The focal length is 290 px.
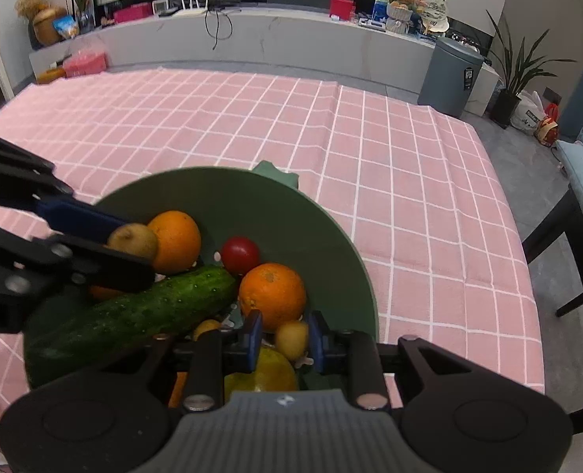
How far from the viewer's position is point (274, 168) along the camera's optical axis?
18.6cm

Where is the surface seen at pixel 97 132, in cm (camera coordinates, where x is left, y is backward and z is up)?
(28.8, -34.9, 15.8)

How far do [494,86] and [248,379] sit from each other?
6.036 ft

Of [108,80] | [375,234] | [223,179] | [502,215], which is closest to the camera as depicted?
[223,179]

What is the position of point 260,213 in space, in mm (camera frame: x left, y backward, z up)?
(20, -192, 15)

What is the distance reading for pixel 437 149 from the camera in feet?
1.190

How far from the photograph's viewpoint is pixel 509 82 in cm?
122.8

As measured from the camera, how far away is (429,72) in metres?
1.191

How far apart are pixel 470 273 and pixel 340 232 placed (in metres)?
0.173

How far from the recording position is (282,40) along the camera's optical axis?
1341 mm

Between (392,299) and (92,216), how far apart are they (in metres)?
0.216

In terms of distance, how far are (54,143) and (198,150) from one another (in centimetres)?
27.4

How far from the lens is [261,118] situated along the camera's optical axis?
36.9 cm

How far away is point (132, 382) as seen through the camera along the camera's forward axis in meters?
0.060

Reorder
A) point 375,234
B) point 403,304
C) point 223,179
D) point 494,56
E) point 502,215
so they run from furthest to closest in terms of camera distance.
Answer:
1. point 494,56
2. point 502,215
3. point 375,234
4. point 403,304
5. point 223,179

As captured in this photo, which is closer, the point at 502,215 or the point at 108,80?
the point at 502,215

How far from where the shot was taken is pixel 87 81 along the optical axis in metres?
0.481

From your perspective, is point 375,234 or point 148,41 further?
point 148,41

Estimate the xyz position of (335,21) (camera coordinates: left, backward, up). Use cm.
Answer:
(-23.5, -123.3, 113.4)

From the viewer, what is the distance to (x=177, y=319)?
159mm

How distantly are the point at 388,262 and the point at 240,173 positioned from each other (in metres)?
0.147

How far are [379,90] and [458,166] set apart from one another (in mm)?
1268

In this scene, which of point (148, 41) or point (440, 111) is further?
point (148, 41)
